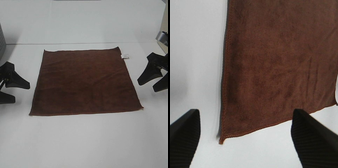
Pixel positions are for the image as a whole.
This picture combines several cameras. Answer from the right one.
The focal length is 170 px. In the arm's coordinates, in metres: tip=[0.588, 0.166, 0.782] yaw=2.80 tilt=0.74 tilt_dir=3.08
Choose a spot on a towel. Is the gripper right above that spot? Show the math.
Towel: at (282, 62)
Spot straight below the gripper: (203, 100)
Offset right in the picture: about 0.131 m
Offset up in the picture: about 0.029 m
Picture right, in the arm's axes = (cos(yaw), sin(yaw)) = (cos(2.80), sin(2.80)) = (-0.942, 0.335)
Picture up, in the arm's axes = (-sin(yaw), cos(yaw)) = (-0.335, -0.942)
Move = offset right * picture right + offset up * picture up = 0.131 * (-0.942, 0.335) + 0.029 * (-0.335, -0.942) = (-0.133, 0.017) m
New position = tip + move = (0.588, 0.166) + (-0.133, 0.017) = (0.455, 0.183) m
Distance to move = sqrt((-0.133)^2 + 0.017^2) = 0.134 m
Lined up (within 0.02 m)? 0.134 >= 0.02, so no
